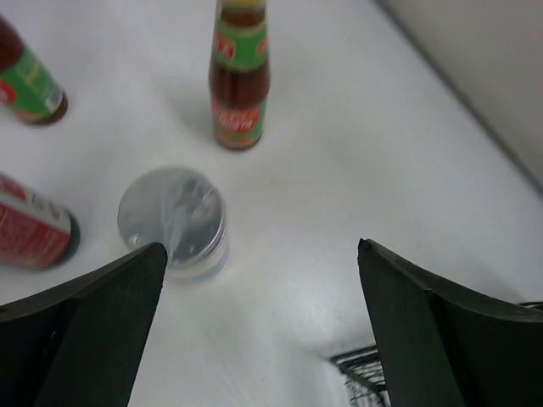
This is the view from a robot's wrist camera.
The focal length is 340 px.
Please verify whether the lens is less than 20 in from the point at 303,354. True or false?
True
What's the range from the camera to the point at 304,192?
I'd estimate 35.2 cm.
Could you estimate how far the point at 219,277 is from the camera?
Roughly 31.7 cm.
